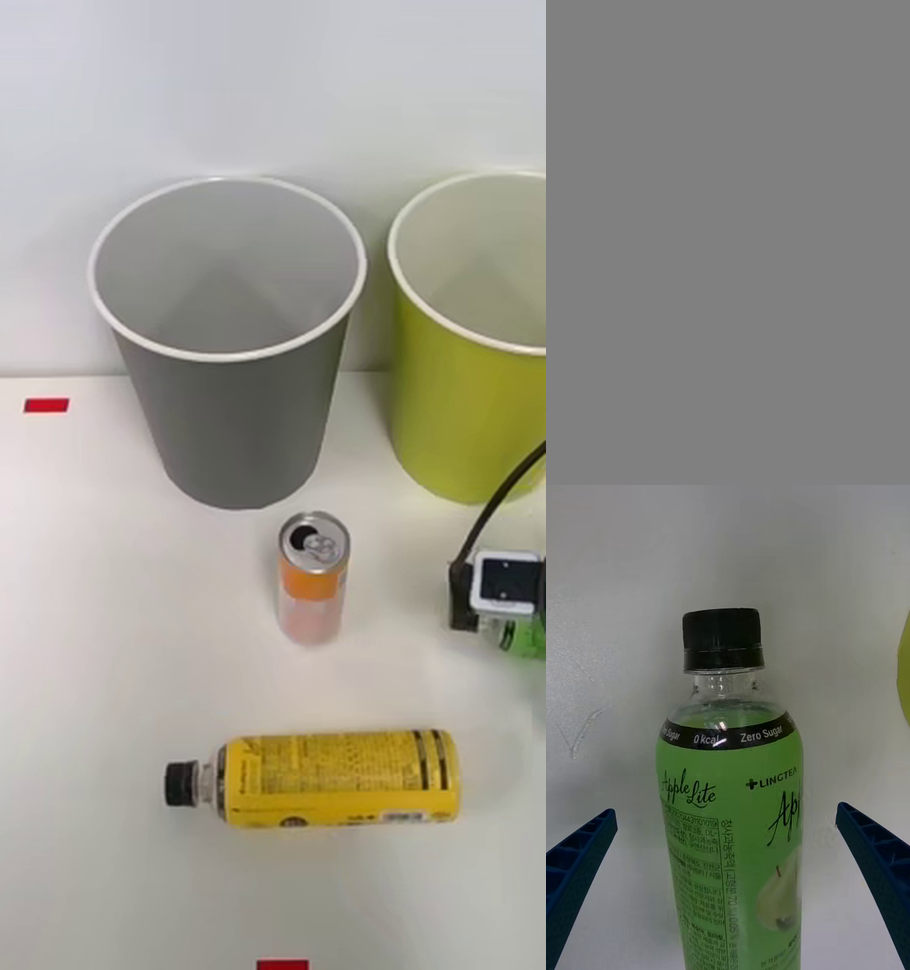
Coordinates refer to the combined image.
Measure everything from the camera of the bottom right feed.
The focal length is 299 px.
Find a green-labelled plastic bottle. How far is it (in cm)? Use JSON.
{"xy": [733, 818], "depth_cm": 10.5}
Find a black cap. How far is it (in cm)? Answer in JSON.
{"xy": [721, 639], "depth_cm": 10.6}
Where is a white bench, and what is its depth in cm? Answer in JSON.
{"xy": [615, 600], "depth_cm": 13.1}
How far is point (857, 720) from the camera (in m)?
0.19
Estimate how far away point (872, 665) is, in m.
0.18
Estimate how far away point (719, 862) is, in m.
0.11
